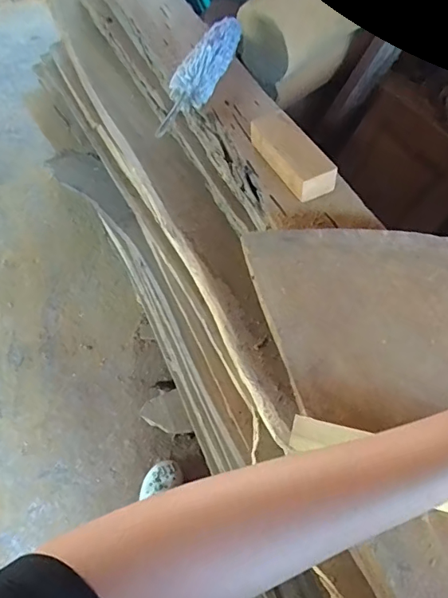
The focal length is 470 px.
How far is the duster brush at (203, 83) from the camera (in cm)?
82.5
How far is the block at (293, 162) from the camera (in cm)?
69.1
